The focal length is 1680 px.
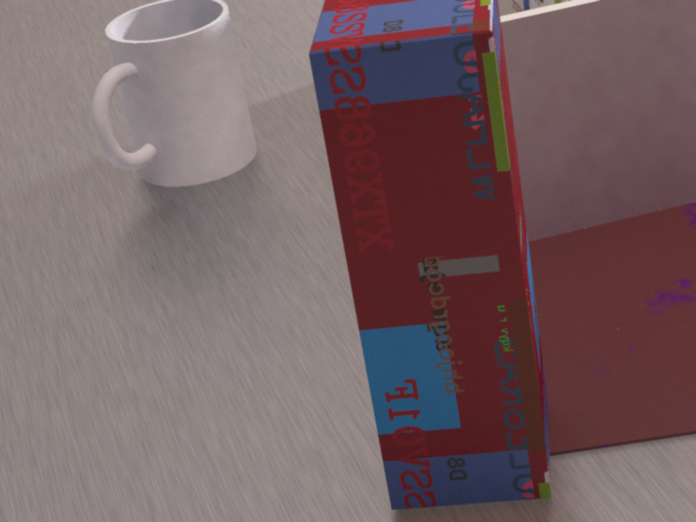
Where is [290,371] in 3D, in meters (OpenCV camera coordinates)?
(-0.027, 0.052, 0.791)

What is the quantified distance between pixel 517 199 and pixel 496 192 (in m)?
0.031

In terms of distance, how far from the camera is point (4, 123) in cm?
113.9

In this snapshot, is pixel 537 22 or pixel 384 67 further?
pixel 537 22

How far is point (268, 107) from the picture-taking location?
42.83 inches

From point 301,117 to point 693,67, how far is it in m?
0.303

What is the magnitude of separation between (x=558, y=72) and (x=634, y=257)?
9.9 cm

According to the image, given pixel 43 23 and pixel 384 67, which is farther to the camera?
pixel 43 23

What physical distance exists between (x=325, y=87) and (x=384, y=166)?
0.120ft

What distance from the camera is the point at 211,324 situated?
0.843m

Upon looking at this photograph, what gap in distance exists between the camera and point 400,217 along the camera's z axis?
24.21 inches

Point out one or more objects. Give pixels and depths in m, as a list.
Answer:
- box (436, 245): 0.619 m

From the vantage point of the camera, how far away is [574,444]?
69.9 centimetres

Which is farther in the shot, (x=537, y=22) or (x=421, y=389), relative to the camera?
(x=537, y=22)

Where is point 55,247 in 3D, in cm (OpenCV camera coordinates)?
(-16.6, -0.8, 95.2)

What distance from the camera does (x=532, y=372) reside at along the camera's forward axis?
0.642m

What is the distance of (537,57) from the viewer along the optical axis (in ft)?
2.693

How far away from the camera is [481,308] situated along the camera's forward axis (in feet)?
2.068
